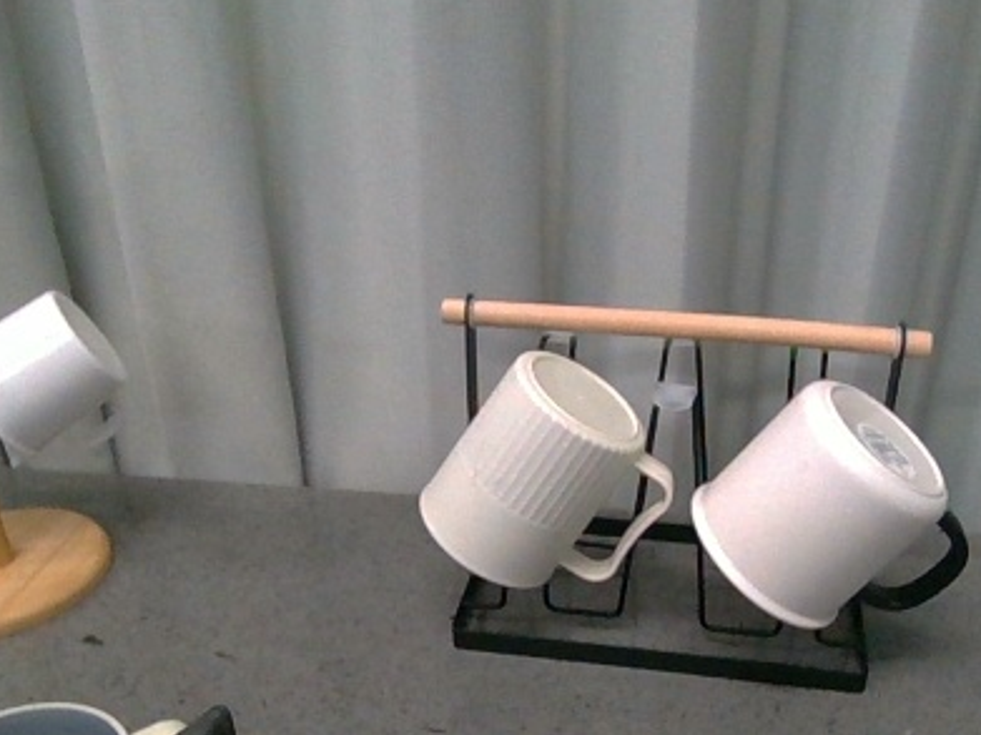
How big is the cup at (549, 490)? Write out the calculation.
Actual span: about 11.5 cm
Opposite edges: (485, 579), (618, 396)
Span in pixels = sqrt((618 - 485)^2 + (579 - 396)^2) = 226 px
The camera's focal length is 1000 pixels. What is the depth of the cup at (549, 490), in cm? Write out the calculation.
Depth = focal length * actual span / span in pixels = 1000 * 11.5 / 226 = 50.9 cm
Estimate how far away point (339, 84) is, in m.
0.569
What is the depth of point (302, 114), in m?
0.587
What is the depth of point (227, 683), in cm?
53.6
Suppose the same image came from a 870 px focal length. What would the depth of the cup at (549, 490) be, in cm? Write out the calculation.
Depth = focal length * actual span / span in pixels = 870 * 11.5 / 226 = 44.3 cm
